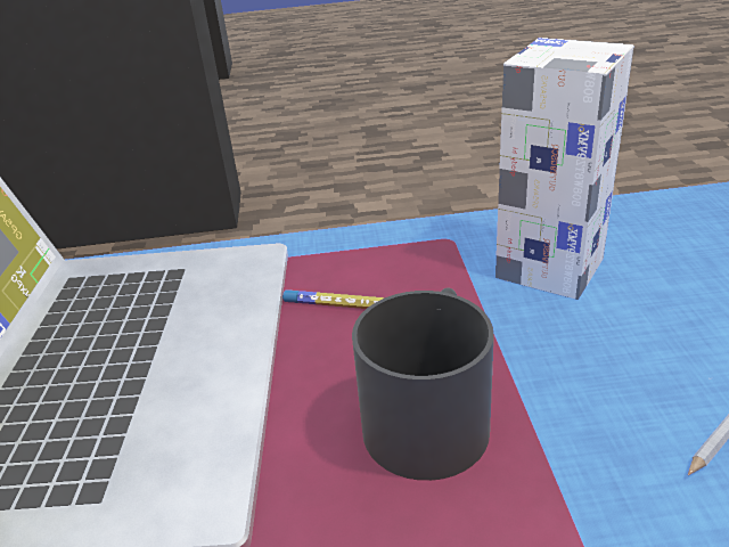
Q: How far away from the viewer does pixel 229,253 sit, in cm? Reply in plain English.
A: Around 65 centimetres.
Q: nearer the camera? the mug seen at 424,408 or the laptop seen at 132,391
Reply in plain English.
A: The mug is closer to the camera.
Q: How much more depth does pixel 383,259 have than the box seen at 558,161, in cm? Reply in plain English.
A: Roughly 13 centimetres farther from the camera.
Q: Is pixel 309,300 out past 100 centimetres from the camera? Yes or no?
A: No.
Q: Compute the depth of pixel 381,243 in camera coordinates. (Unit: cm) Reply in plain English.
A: Somewhere near 67 centimetres.
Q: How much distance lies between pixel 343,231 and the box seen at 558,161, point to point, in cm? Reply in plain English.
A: About 25 centimetres apart.
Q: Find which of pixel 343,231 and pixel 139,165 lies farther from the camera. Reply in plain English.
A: Pixel 139,165 is further.
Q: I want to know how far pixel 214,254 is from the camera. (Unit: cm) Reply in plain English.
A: About 65 centimetres.
